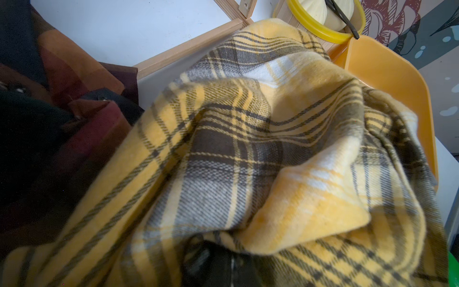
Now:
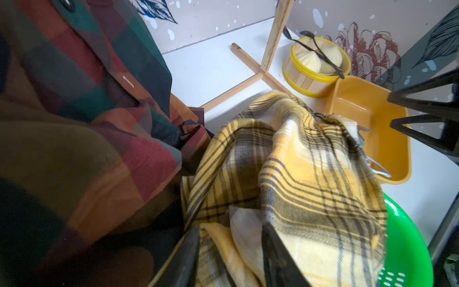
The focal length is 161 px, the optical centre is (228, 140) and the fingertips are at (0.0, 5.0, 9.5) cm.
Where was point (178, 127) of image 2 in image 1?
[58, 106]
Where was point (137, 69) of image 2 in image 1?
out of view
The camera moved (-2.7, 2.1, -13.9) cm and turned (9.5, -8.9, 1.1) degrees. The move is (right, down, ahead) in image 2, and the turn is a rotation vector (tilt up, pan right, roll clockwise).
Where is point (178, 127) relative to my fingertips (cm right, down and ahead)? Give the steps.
In image 1: (58, 106)
Lens distortion: small
Corrected for the turn = (58, 106) rotated by (-9.5, 8.9, -1.1) degrees = (106, 138)
Shift in x = 106 - 178 = -72 px
Pixels from centre = 106 - 228 = -122 px
Depth = (focal length * move right - pixels from centre * move ahead) / shift = (161 * (-2.7) - (-122) * (-13.9)) / (-72) = (-434.7 - 1695.8) / (-72) = -2130.5 / (-72) = 29.6 cm
Right of the camera ~ -9.2 cm
Down from the camera ~ -2.2 cm
Offset = (right, down, depth) - fingertips = (-9.2, -2.2, 29.6) - (0.0, 5.0, 9.5) = (-9.2, -7.2, 20.1) cm
Would closing now pinch that exact spot? no
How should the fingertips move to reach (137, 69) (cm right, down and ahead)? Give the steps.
In image 1: out of view, so can't triangulate
Depth by eye ~ 23.9 cm
Right of the camera ~ -13.5 cm
Down from the camera ~ -9.9 cm
Offset = (right, down, depth) - fingertips = (-13.5, -9.9, 23.9) - (0.0, 5.0, 9.5) = (-13.5, -14.9, 14.4) cm
Would closing now pinch that exact spot? no
